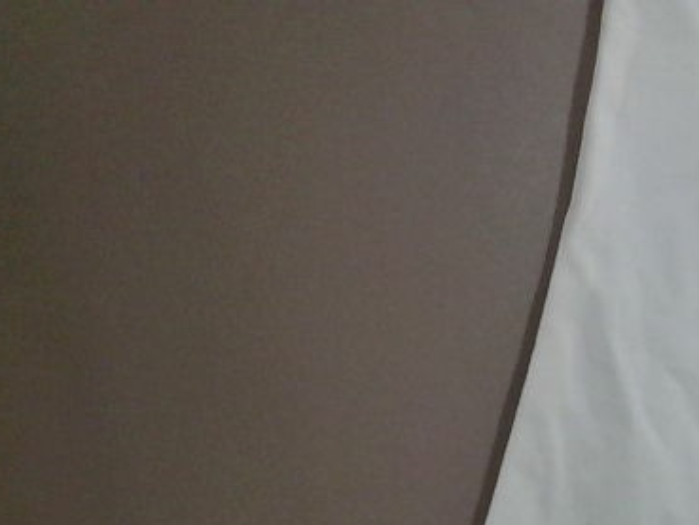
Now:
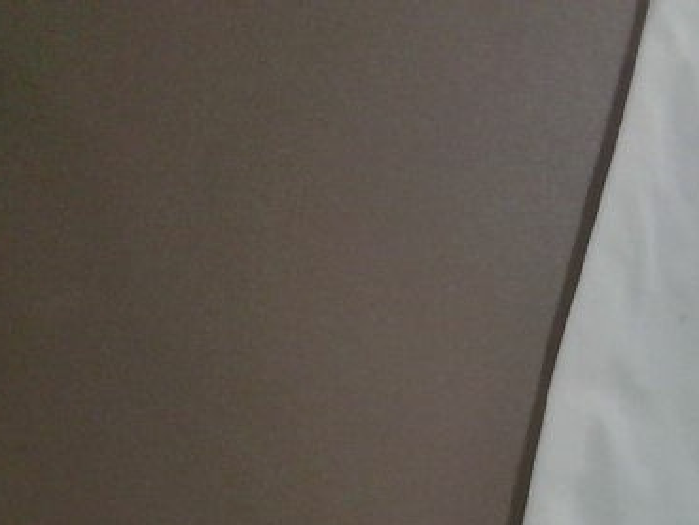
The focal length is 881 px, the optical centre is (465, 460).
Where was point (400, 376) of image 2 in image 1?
out of view
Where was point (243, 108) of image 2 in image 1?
[184, 359]
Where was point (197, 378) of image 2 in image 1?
out of view
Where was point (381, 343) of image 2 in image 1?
out of view
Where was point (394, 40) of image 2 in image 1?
[325, 287]
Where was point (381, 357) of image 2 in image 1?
out of view
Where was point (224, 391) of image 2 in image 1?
out of view
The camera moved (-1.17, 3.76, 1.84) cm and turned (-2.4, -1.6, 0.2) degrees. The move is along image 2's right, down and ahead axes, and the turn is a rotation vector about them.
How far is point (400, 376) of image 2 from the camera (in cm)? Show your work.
In image 1: out of view, so can't triangulate
Estimated depth ≈ 17.1 cm
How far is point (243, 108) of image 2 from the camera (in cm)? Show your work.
In image 1: (184, 359)
Lens distortion: small
Without the rotation = (184, 359) rotated by (2.4, 1.6, -0.2) degrees = (209, 323)
Shift in y = 323 - 108 = 215 px
Pixels from centre = 323 - 460 = -137 px
Depth = (focal length * move down - pixels from centre * move ahead) / shift = (881 * 3.76 - (-137) * 1.84) / 215 = (3312.56 - (-252.08)) / 215 = 3564.64 / 215 = 16.6 cm
